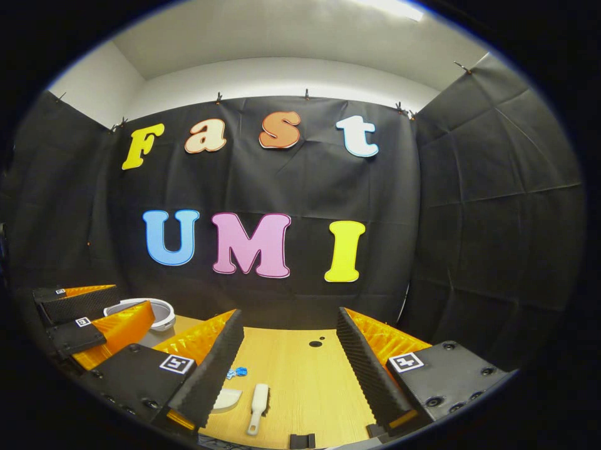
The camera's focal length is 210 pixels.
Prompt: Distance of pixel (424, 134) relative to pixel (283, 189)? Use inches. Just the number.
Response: 33.4

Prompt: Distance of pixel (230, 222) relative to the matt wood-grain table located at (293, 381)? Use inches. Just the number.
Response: 29.4

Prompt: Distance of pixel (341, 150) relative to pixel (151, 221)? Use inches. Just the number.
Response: 40.2

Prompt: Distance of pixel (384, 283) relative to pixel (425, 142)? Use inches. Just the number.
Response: 34.0

